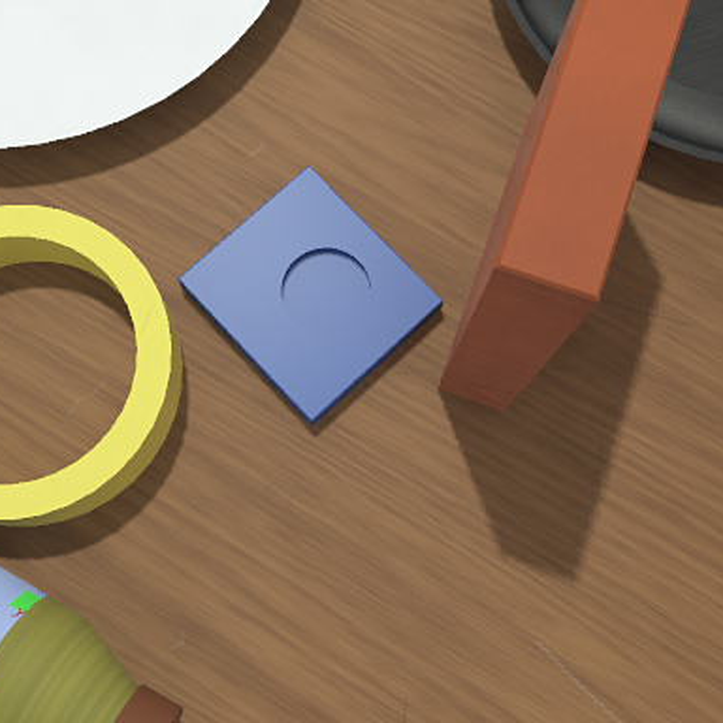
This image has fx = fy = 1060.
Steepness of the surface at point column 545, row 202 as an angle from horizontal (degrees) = 0
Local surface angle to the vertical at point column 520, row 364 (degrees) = 0
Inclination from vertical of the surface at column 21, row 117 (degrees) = 66
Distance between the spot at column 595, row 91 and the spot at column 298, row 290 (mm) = 137
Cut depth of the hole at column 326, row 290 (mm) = 3
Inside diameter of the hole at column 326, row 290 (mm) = 28
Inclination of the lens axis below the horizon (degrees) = 77
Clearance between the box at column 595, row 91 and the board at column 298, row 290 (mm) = 7
